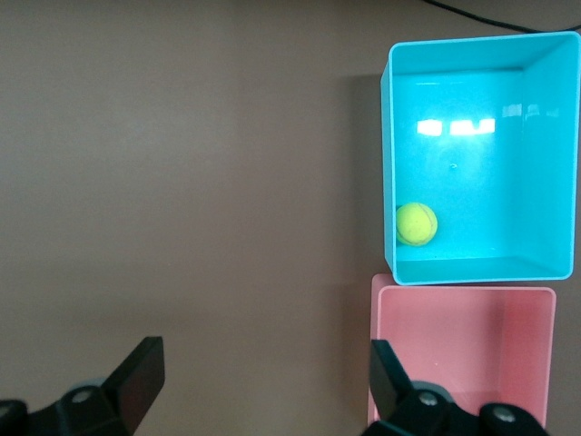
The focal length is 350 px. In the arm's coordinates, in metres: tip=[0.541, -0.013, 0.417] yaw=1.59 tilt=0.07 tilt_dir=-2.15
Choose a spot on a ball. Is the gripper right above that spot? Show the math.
Ball: at (418, 223)
Spot straight below the gripper: (299, 236)
Error right in the picture ≈ 0.178 m
Error up in the picture ≈ 0.023 m
Picture right, in the arm's axes = (cos(yaw), sin(yaw)) = (cos(1.59), sin(1.59)) = (-0.019, 1.000)
Picture up, in the arm's axes = (-sin(yaw), cos(yaw)) = (-1.000, -0.019)
Move = error right · picture right + error up · picture up = 0.178 · (-0.019, 1.000) + 0.023 · (-1.000, -0.019) = (-0.026, 0.178) m
Goal = tip + move = (0.541, -0.013) + (-0.026, 0.178) = (0.515, 0.165) m
Distance to move = √((-0.026)² + 0.178²) = 0.180 m
Lined up (within 0.02 m)? 0.180 ≥ 0.02, so no
